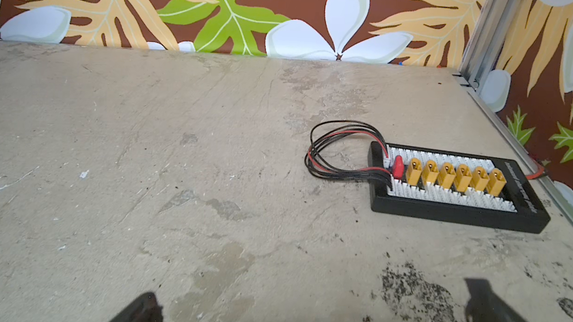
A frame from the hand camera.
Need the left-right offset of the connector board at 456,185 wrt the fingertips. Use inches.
right: 4.8in
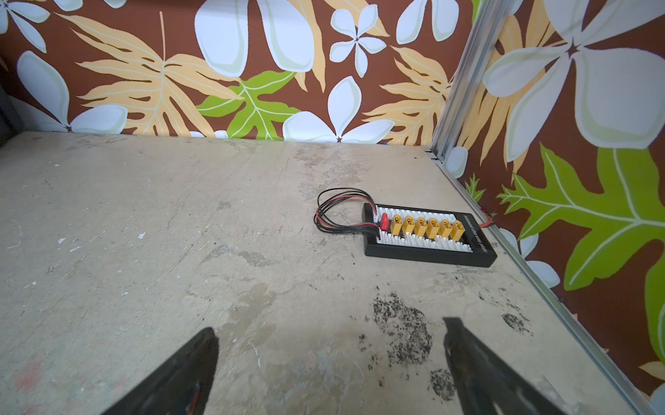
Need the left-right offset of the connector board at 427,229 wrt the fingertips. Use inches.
right: 4.4in
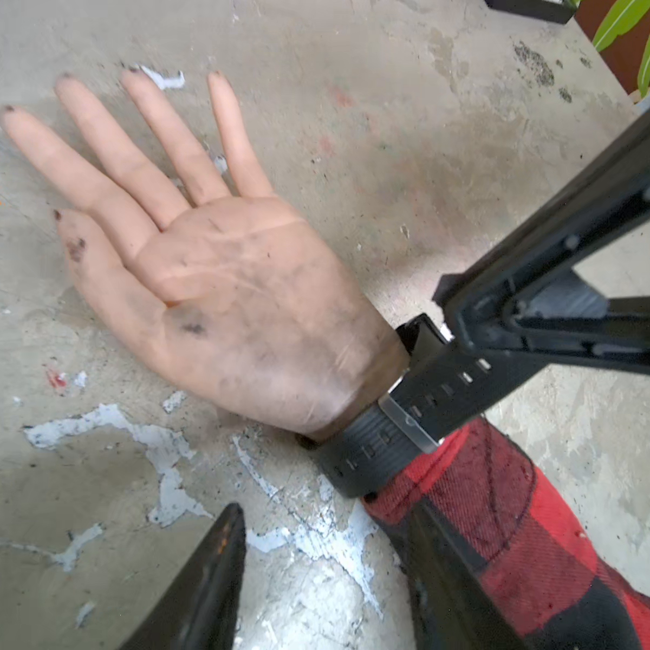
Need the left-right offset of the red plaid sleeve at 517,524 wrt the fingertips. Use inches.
right: 2.5in
